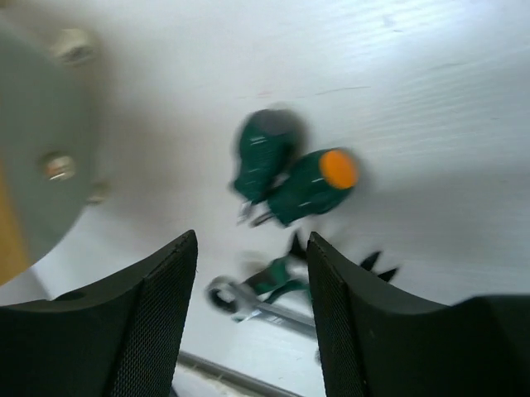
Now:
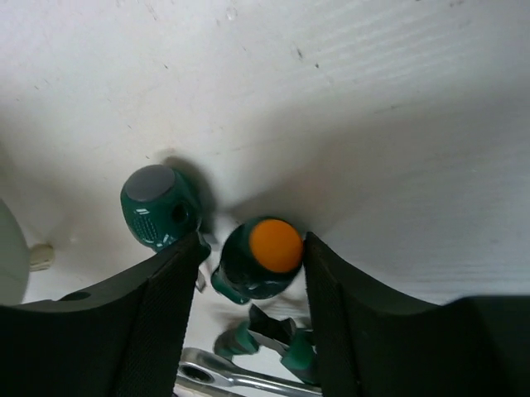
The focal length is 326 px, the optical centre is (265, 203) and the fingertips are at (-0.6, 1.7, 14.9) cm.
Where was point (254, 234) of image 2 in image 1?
[323, 158]
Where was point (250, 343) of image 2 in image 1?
[281, 274]
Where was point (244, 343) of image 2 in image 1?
[276, 274]
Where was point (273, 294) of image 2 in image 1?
[329, 208]
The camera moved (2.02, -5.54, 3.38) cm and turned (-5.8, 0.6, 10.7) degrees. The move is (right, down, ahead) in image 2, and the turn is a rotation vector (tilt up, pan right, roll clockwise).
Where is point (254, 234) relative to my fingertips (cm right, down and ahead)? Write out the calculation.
Match in image 1: (323, 158)
Lens distortion: small
Without the rotation = (323, 158) rotated by (5.8, -0.6, -10.7) degrees = (308, 114)
Parallax in y = 114 - 234 = -120 px
Pixels from centre = 114 - 203 = -89 px
Depth = (focal length · move down - pixels from centre · move ahead) / parallax = (326 · (-5.54) - (-89) · 3.38) / (-120) = (-1806.04 - (-300.82)) / (-120) = -1505.22 / (-120) = 12.5 cm
Right of the camera = (x - centre x) · depth / focal length = (254 - 265) · 12.5 / 326 = -0.4 cm
Down from the camera = (y - centre y) · depth / focal length = (234 - 203) · 12.5 / 326 = 1.2 cm
Offset = (right, down, depth) - fingertips = (-0.4, 1.2, 12.5) - (-0.6, 1.7, 14.9) = (0.2, -0.5, -2.4) cm
Would the fingertips close on that exact spot? no
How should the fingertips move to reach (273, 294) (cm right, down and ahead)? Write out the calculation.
Match in image 1: (329, 208)
Lens distortion: small
Without the rotation = (329, 208) rotated by (5.8, -0.6, -10.7) degrees = (323, 163)
Parallax in y = 163 - 294 = -131 px
Pixels from centre = 163 - 203 = -40 px
Depth = (focal length · move down - pixels from centre · move ahead) / parallax = (326 · (-5.54) - (-40) · 3.38) / (-131) = (-1806.04 - (-135.2)) / (-131) = -1670.84 / (-131) = 12.8 cm
Right of the camera = (x - centre x) · depth / focal length = (273 - 265) · 12.8 / 326 = 0.3 cm
Down from the camera = (y - centre y) · depth / focal length = (294 - 203) · 12.8 / 326 = 3.6 cm
Offset = (right, down, depth) - fingertips = (0.3, 3.6, 12.8) - (-0.6, 1.7, 14.9) = (0.9, 1.9, -2.1) cm
Would the fingertips close on that exact spot? maybe
